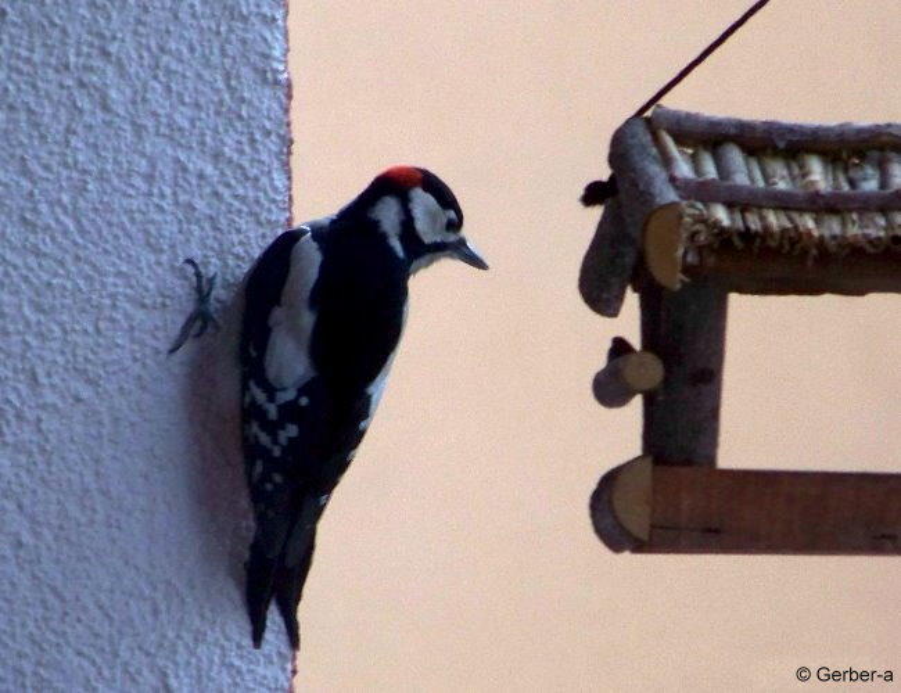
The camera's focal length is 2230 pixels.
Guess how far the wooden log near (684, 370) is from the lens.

Approximately 41.6 inches.

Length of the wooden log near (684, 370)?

Maybe 3.3 inches.

